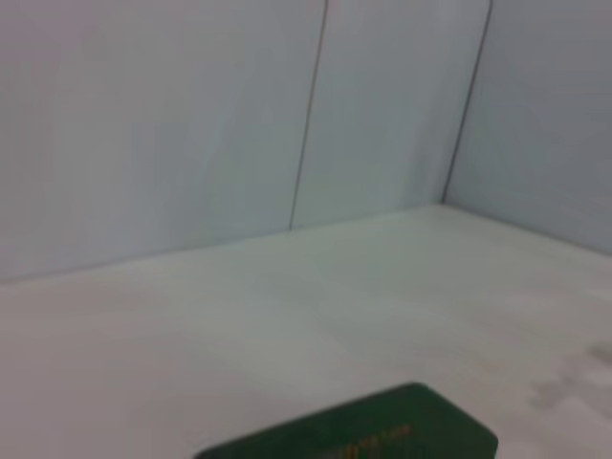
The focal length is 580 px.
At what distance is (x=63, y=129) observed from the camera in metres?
0.46

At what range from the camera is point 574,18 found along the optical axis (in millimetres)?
822

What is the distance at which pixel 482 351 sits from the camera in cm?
49.0

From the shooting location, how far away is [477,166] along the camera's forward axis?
3.124 ft

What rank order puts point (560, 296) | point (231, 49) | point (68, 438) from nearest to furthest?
point (68, 438)
point (231, 49)
point (560, 296)

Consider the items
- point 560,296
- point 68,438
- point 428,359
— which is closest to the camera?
point 68,438

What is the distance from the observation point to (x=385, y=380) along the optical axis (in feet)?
1.38

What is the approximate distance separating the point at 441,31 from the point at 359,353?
543 mm

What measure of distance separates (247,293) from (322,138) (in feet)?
0.83

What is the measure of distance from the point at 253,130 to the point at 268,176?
6.1 cm

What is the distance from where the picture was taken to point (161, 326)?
0.44 metres

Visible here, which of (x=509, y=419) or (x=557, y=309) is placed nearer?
(x=509, y=419)

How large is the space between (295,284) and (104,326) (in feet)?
0.63

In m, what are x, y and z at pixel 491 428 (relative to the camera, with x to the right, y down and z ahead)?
(0.125, 0.128, 0.383)

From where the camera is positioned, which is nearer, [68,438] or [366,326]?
[68,438]

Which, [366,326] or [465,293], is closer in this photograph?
[366,326]

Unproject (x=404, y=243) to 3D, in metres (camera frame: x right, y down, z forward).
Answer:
(0.134, 0.014, 0.747)

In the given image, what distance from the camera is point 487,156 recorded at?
938mm

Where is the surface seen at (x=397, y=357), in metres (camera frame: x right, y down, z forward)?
(0.076, 0.097, 0.455)

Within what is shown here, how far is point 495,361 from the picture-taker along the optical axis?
476 millimetres

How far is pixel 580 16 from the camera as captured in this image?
0.82 metres

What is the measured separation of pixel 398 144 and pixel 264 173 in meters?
0.27

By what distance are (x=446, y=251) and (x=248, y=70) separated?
0.34 metres
